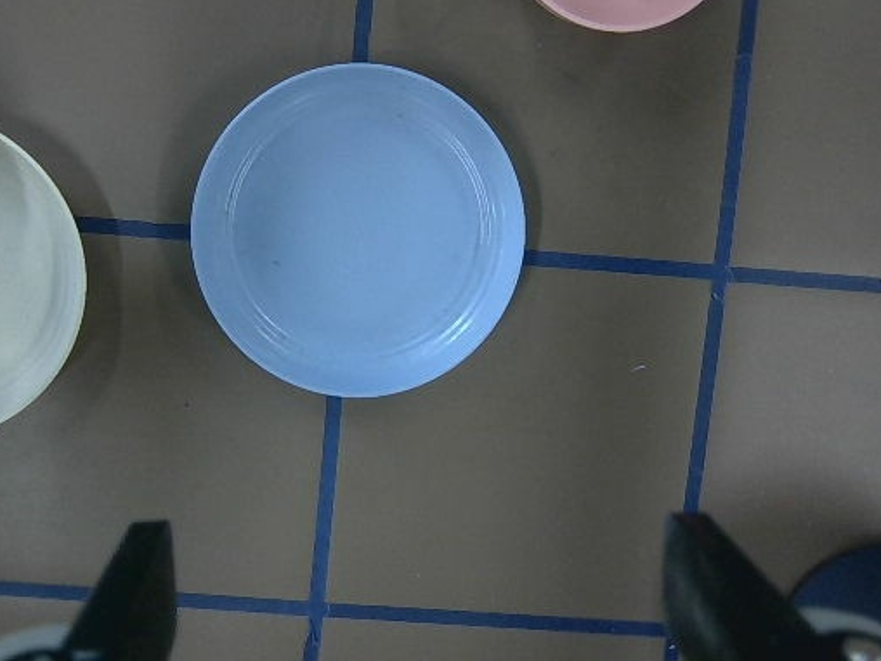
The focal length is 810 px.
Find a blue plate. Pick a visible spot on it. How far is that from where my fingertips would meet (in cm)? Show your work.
Where the fingertips would meet: pixel (413, 535), depth ≈ 16.0 cm
Blue plate: pixel (359, 205), depth ≈ 50.3 cm
Ahead = object depth − fingertip depth = 50.3 − 16.0 = 34.3 cm
Right of the fingertips ≈ -0.8 cm
Down from the fingertips ≈ -8.2 cm
Total distance = √(ahead² + right² + down²) = √(34.3² + (-0.8)² + (-8.2)²) = 35.3 cm
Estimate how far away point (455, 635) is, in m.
0.533
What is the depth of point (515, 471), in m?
0.525
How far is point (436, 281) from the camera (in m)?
0.508
